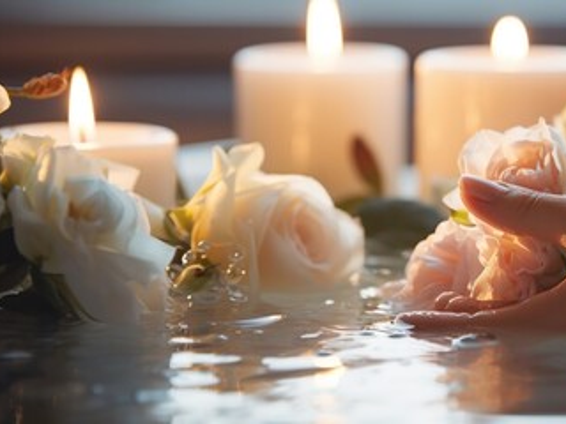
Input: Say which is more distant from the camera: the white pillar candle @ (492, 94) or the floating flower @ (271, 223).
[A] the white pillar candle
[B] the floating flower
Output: A
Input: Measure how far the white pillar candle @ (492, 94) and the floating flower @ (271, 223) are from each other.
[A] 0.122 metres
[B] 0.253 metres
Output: B
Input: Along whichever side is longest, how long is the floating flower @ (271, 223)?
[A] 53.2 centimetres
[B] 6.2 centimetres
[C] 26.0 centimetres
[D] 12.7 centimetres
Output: B
